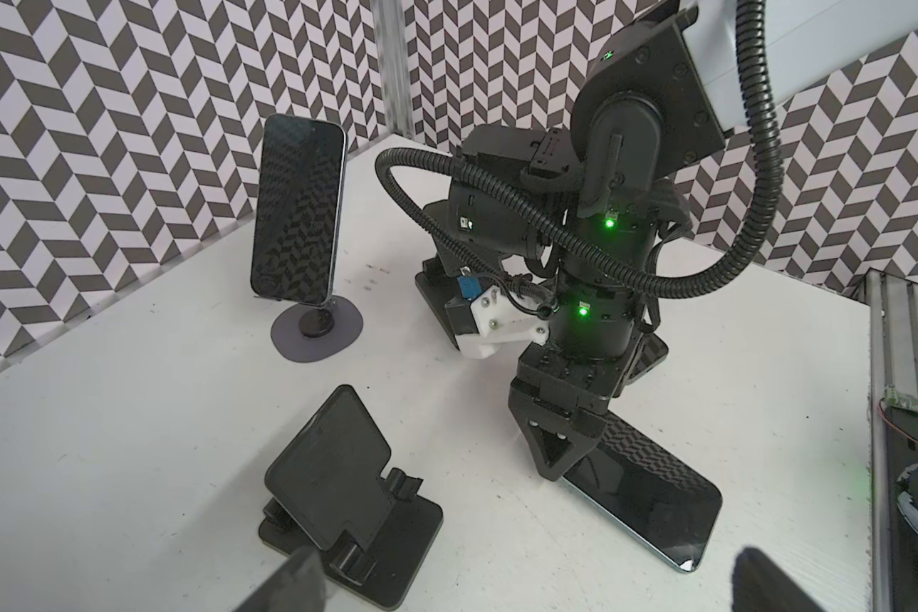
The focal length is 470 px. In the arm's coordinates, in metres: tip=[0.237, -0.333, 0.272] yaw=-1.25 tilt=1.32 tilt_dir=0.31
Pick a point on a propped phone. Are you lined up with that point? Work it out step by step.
Propped phone: at (297, 224)
Where the gripper would land if lowered vertically: below the picture
Offset right in the picture: about -0.180 m
Offset up in the picture: about 0.312 m
Picture right, in the arm's axes = (cos(yaw), sin(yaw)) = (cos(-1.25), sin(-1.25)) = (0.315, -0.949)
Picture up, in the arm's axes = (-sin(yaw), cos(yaw)) = (0.949, 0.315)
Move = offset right * picture right + offset up * picture up = -0.180 * (0.315, -0.949) + 0.312 * (0.949, 0.315) = (0.239, 0.269) m
Target = tip + move = (0.237, -0.333) + (0.239, 0.269) = (0.476, -0.064) m
Length of the move = sqrt(0.239^2 + 0.269^2) = 0.360 m
Lined up (within 0.02 m)? 0.360 >= 0.02, so no
